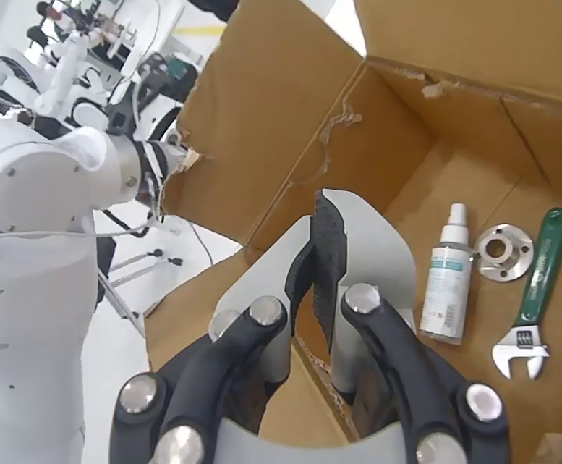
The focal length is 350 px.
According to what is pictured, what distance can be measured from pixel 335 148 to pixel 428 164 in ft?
0.42

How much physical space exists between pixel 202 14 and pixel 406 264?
451.2cm

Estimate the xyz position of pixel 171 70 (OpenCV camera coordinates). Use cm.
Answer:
(-11.7, -16.9, 36.9)

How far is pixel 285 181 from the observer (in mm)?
369

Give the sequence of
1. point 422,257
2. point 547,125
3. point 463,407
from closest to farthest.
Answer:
point 463,407 → point 547,125 → point 422,257

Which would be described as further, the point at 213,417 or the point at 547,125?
the point at 547,125

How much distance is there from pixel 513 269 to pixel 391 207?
171 mm

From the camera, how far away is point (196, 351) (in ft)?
0.27

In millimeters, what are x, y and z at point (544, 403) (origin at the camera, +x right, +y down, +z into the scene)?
(207, 138, 250)

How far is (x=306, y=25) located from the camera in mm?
306

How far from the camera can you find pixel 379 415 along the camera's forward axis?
3.09 inches

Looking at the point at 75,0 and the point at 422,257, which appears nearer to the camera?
the point at 422,257

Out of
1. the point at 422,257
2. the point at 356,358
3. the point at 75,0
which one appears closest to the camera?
the point at 356,358

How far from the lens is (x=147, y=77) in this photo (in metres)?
0.37

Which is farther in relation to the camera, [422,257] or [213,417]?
[422,257]

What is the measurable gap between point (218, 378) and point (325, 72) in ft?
1.05

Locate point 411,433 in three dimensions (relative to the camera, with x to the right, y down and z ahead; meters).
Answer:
(0.023, 0.036, 0.060)

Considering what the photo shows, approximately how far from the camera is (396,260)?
98 mm

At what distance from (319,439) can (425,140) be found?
1.093 feet

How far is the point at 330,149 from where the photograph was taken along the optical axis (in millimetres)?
367

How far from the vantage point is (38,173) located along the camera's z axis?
292mm

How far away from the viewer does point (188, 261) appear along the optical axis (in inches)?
86.24

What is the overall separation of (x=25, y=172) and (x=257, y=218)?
19.8 centimetres
